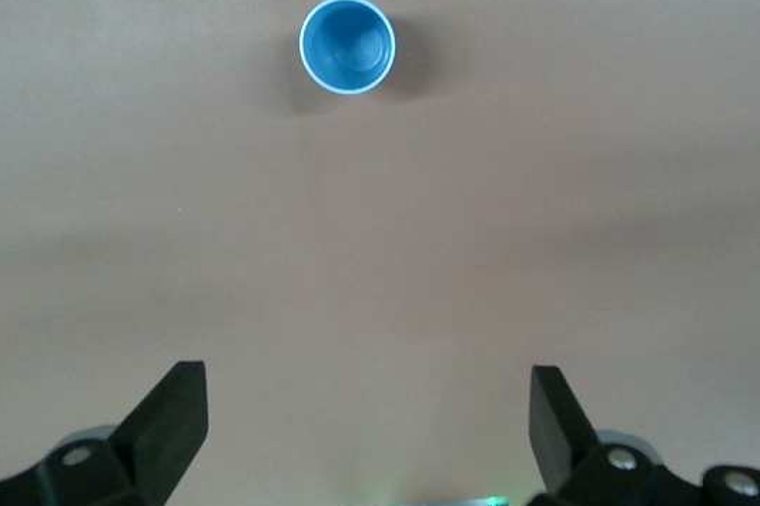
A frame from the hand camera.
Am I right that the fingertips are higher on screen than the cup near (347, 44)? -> No.
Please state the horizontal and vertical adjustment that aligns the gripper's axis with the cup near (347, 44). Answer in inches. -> 1.9in to the left; 5.7in up.
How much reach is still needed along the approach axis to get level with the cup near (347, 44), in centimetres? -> 40.6cm.
